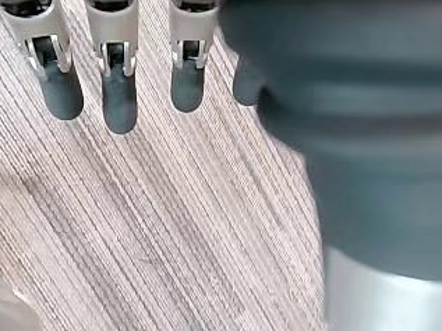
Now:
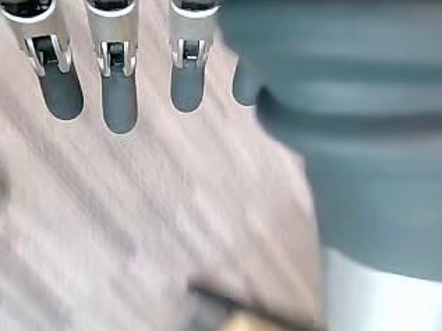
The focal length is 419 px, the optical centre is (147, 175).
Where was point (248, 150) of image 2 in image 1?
[303, 270]
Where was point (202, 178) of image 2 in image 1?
[252, 300]
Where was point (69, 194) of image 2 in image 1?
[102, 313]
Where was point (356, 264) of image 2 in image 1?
on the gripper
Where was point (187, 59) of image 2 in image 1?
on the gripper
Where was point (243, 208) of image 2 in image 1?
out of view
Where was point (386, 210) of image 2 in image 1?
on the gripper
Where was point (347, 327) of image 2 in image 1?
on the gripper
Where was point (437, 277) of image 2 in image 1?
on the gripper
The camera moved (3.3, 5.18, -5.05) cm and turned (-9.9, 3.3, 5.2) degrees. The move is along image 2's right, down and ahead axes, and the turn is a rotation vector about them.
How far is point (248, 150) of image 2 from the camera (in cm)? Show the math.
In image 1: (303, 270)
Lens distortion: small
With the camera's turn undone = (303, 270) rotated by (9.9, -3.3, -5.2) degrees = (278, 182)
Shift in y = 182 − 150 = 32 px
Pixels from centre = 182 − 175 = 7 px
Depth = (focal length × move down − pixels from centre × move ahead) ÷ shift = (419 × 5.18 − 7 × (-5.05)) ÷ 32 = (2170.42 − (-35.35)) ÷ 32 = 2205.77 ÷ 32 = 68.9 cm
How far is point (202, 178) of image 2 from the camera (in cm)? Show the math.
In image 1: (252, 300)
Lens distortion: small
With the camera's turn undone = (252, 300) rotated by (9.9, -3.3, -5.2) degrees = (231, 215)
Shift in y = 215 − 178 = 37 px
Pixels from centre = 215 − 175 = 40 px
Depth = (focal length × move down − pixels from centre × move ahead) ÷ shift = (419 × 5.18 − 40 × (-5.05)) ÷ 37 = (2170.42 − (-202)) ÷ 37 = 2372.42 ÷ 37 = 64.1 cm
